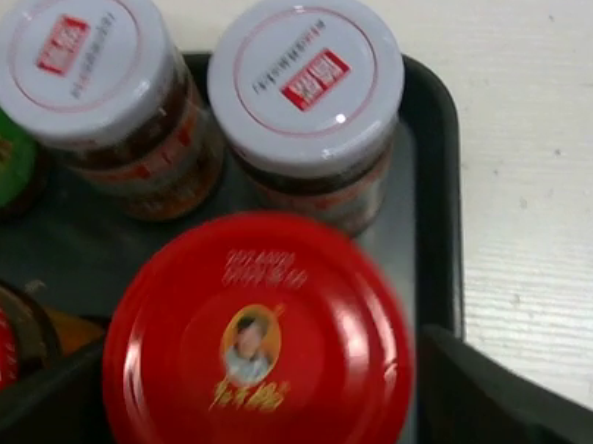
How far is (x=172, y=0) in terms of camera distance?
0.31 m

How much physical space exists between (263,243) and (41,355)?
0.223 feet

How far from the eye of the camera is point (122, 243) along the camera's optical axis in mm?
273

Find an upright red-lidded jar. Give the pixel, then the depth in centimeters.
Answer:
[257,367], 10.5 centimeters

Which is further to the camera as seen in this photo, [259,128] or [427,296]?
[427,296]

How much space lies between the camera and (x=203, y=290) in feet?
0.37

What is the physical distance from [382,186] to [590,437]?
167mm

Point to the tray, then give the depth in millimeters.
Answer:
(446, 205), 242 millimeters

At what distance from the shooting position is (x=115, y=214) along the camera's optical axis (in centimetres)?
27.7

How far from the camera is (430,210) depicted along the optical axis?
257 mm

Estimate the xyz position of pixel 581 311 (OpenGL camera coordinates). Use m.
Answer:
(0.123, -0.039, -0.247)

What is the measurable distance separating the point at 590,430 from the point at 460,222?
0.540 ft

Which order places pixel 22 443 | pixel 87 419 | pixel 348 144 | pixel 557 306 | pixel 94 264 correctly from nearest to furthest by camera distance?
pixel 22 443 < pixel 87 419 < pixel 348 144 < pixel 557 306 < pixel 94 264

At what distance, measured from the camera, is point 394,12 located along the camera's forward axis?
0.979ft

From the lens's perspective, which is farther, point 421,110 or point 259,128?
point 421,110

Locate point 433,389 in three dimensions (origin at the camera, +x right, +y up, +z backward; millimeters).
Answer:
(33, -40, -137)

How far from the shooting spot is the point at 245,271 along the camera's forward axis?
0.11 meters

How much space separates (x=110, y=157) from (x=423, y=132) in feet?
0.46

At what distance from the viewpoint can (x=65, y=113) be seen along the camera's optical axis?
18.7 centimetres
